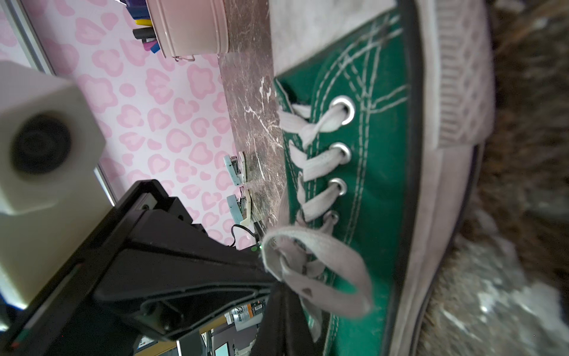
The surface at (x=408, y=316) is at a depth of 9 cm.
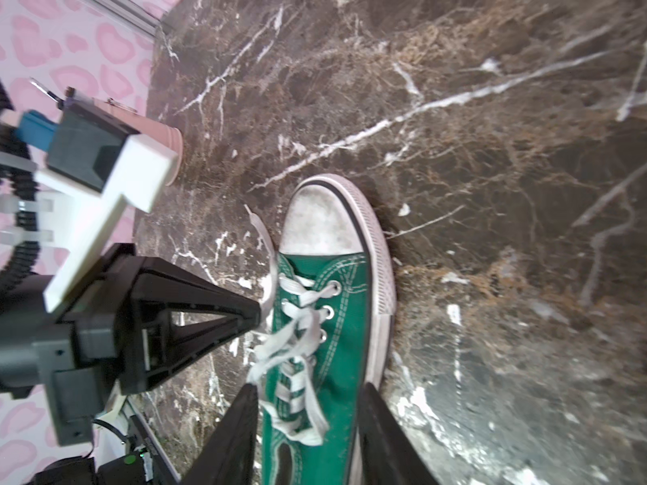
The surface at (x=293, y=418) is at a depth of 17 cm.
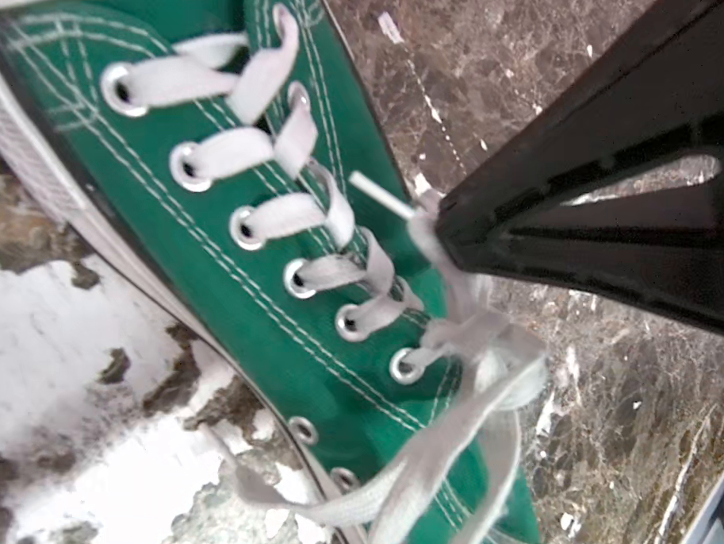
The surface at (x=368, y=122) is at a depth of 16 cm.
